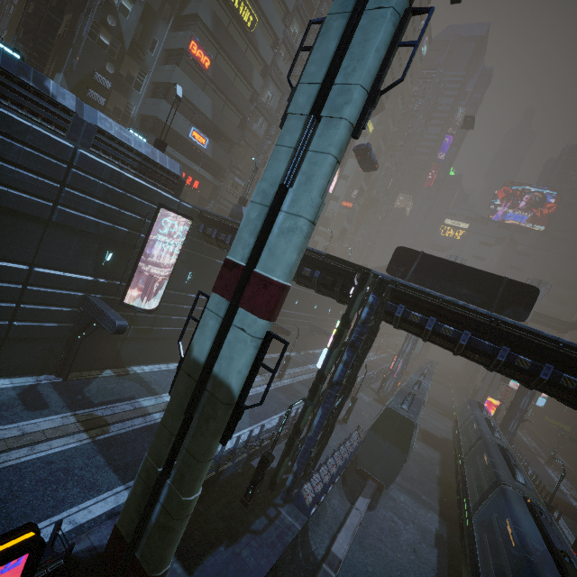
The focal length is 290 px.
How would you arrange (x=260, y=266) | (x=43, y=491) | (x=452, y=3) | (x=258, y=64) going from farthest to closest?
(x=258, y=64) → (x=452, y=3) → (x=43, y=491) → (x=260, y=266)

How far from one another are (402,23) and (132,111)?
26.3 m

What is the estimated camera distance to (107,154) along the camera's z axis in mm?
14891

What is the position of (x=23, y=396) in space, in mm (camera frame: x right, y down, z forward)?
(-12755, 5193, 13906)

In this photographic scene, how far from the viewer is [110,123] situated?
14.7 meters

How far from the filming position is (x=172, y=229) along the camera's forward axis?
18984mm

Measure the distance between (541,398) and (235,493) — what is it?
77.5 meters

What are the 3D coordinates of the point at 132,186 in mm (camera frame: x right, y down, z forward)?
(-8524, -5608, 15812)

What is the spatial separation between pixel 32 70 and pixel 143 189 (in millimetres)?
6076

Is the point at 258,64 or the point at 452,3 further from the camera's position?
the point at 258,64

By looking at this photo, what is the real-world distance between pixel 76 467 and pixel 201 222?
48.6 ft

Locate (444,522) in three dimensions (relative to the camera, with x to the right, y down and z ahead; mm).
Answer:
(10801, 16155, 19922)

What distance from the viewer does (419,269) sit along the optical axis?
18.1 metres

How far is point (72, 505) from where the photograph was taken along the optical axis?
10172 mm

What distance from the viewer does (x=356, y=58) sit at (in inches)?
293

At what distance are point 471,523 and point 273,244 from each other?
19.5m

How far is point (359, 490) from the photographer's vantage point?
1928 cm

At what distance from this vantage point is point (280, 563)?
11555 millimetres

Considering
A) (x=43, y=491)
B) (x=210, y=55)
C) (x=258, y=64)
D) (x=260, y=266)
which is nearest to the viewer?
(x=260, y=266)

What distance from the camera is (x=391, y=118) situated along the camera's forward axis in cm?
7831

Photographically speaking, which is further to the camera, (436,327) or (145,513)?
(436,327)

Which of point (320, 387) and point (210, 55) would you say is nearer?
point (320, 387)

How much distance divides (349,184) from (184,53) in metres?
60.5
